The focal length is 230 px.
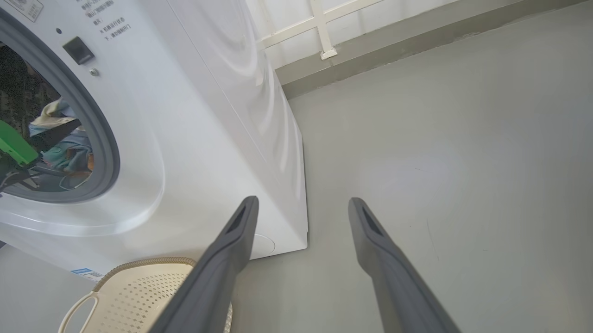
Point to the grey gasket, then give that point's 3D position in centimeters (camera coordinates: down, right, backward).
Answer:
[100, 120], at (-5.4, -22.9, -25.9)

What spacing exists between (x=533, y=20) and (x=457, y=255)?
93.6 cm

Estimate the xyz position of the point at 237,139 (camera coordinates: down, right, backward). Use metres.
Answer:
(-0.032, -0.069, -0.272)

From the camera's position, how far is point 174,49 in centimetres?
20.0

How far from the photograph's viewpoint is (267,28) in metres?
0.871

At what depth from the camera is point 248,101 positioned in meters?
0.335

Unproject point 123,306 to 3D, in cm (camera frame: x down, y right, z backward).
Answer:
(29.2, -35.5, -45.2)

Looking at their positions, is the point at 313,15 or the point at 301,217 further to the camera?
the point at 313,15

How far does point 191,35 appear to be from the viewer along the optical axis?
0.751 feet

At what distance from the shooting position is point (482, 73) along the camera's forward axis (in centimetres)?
63.0

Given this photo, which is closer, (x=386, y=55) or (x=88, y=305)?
(x=88, y=305)

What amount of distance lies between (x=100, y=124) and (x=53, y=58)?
76 mm

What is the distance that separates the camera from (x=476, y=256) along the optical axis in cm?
34.2

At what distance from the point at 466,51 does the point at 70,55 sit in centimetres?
99.4

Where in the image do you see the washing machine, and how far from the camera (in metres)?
(194, 138), 0.255 metres

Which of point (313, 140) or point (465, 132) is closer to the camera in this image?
point (465, 132)

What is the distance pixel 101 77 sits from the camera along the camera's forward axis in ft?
0.729

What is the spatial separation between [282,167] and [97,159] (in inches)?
10.55

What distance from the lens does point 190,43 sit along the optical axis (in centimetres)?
22.6
